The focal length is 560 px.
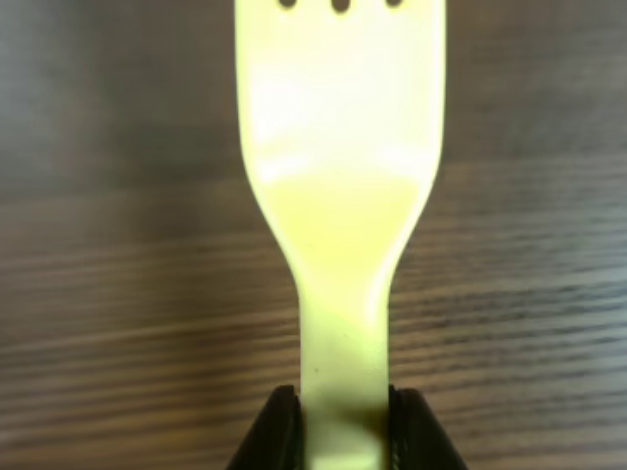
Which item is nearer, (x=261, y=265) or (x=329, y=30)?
(x=329, y=30)

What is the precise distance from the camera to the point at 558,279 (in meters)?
0.129

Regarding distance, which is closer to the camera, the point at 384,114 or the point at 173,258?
the point at 384,114

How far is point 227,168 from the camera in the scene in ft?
0.403

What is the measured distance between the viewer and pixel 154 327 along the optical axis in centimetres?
13.9

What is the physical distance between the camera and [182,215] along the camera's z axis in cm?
12.8

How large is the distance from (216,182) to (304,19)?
0.135ft

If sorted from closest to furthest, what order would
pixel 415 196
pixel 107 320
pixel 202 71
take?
pixel 415 196
pixel 202 71
pixel 107 320

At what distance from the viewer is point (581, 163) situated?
0.118m

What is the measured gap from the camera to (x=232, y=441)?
0.152m

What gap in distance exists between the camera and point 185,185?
0.125 metres

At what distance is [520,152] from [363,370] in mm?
62

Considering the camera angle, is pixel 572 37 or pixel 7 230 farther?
pixel 7 230

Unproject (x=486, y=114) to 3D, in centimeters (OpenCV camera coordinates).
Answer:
(3.7, -2.5, 11.5)

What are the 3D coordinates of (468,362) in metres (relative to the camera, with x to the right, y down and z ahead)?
(0.039, 0.032, 0.139)

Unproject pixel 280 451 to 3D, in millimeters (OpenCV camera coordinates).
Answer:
(-4, 27, 71)

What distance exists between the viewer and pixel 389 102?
96 mm

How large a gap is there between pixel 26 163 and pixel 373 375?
8.9cm

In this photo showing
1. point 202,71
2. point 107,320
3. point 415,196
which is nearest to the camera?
point 415,196

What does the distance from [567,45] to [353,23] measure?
4.6 cm

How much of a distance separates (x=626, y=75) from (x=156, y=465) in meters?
0.150

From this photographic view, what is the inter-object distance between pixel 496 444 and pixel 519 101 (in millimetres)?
91

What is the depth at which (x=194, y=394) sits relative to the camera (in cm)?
14.6
